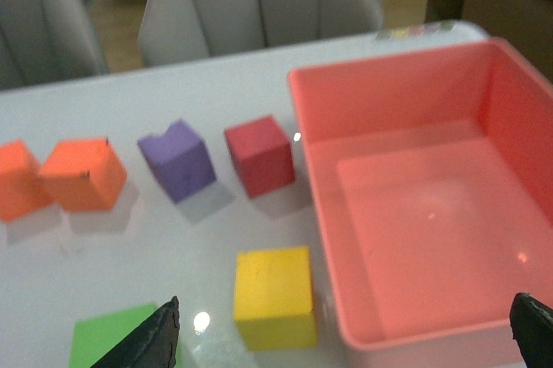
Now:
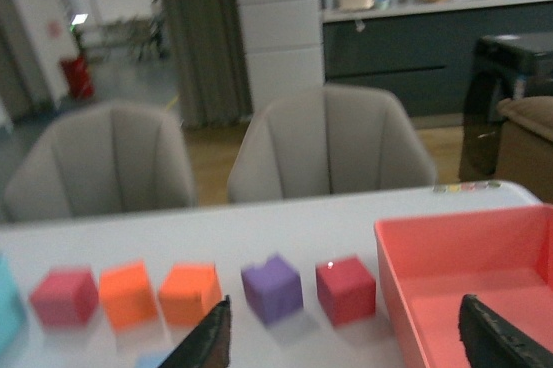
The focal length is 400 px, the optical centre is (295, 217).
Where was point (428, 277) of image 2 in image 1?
[358, 135]
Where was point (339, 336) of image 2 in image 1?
[255, 207]
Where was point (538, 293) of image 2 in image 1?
[475, 145]
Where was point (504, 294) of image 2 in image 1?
[438, 149]
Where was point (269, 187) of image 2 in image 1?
[190, 45]
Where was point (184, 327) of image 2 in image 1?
[83, 211]
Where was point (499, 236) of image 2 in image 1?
[437, 82]
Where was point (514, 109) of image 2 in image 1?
out of view
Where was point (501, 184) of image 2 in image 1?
[454, 26]
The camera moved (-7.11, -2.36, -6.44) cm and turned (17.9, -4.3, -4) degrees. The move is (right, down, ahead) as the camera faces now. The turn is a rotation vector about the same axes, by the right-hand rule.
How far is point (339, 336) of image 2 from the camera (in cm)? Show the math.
In image 1: (255, 207)
Lens distortion: small
Without the rotation = (255, 207) rotated by (-17.9, 4.3, 4) degrees = (281, 333)
Parallax in x = 281 - 339 = -58 px
Pixels from centre = 281 - 295 = -14 px
Depth = (focal length * move right - pixels from centre * move ahead) / parallax = (400 * (-7.11) - (-14) * (-6.44)) / (-58) = (-2844 - 90.16) / (-58) = -2934.16 / (-58) = 50.6 cm
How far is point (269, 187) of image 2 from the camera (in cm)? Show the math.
In image 1: (190, 45)
Lens distortion: small
Without the rotation = (190, 45) rotated by (-17.9, 4.3, 4) degrees = (236, 176)
Parallax in x = 236 - 269 = -33 px
Pixels from centre = 236 - 295 = -59 px
Depth = (focal length * move right - pixels from centre * move ahead) / parallax = (400 * (-7.11) - (-59) * (-6.44)) / (-33) = (-2844 - 379.96) / (-33) = -3223.96 / (-33) = 97.7 cm
